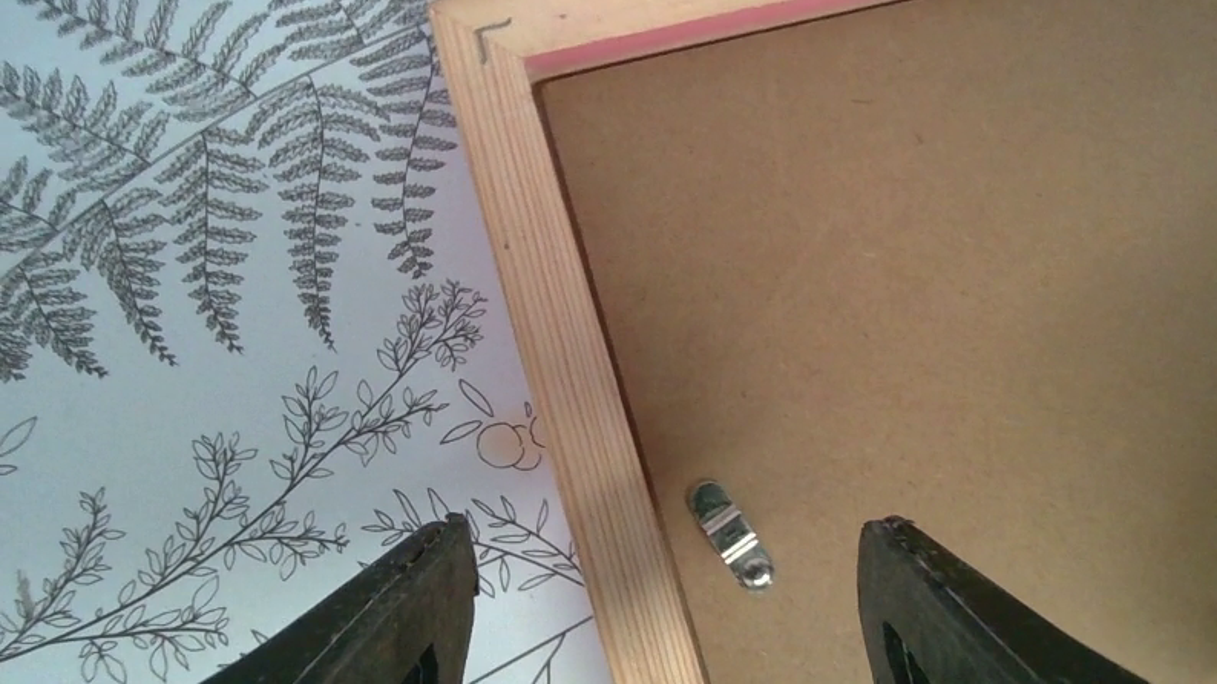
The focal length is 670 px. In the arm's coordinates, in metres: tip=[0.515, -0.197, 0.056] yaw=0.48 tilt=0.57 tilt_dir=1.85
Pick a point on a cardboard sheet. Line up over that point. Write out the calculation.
Cardboard sheet: pixel (935, 201)
Where the gripper would land: (649, 524)
Error right in the picture ~ 0.064 m
Error up in the picture ~ 0.064 m
Picture right, in the arm's axes = (cos(yaw), sin(yaw)) = (cos(0.48), sin(0.48)) = (0.887, 0.462)
Picture up, in the arm's axes = (-sin(yaw), cos(yaw)) = (-0.462, 0.887)
Move = error right * picture right + error up * picture up = 0.064 * (0.887, 0.462) + 0.064 * (-0.462, 0.887) = (0.027, 0.086) m
New position = tip + move = (0.515, -0.197) + (0.027, 0.086) = (0.542, -0.111) m
Length of the move = sqrt(0.027**2 + 0.086**2) = 0.090 m
Lined up to begin with (within 0.02 m)? 0.090 >= 0.02, so no
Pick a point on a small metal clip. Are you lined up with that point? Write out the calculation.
Small metal clip: pixel (728, 531)
Where the gripper would land: (649, 524)
Error right in the picture ~ 0.016 m
Error up in the picture ~ -0.004 m
Picture right, in the arm's axes = (cos(yaw), sin(yaw)) = (cos(0.48), sin(0.48)) = (0.887, 0.462)
Picture up, in the arm's axes = (-sin(yaw), cos(yaw)) = (-0.462, 0.887)
Move = error right * picture right + error up * picture up = 0.016 * (0.887, 0.462) + (-0.004) * (-0.462, 0.887) = (0.016, 0.004) m
New position = tip + move = (0.515, -0.197) + (0.016, 0.004) = (0.531, -0.193) m
Length of the move = sqrt(0.016**2 + 0.004**2) = 0.016 m
Lined up (within 0.02 m)? 0.016 < 0.02, so yes
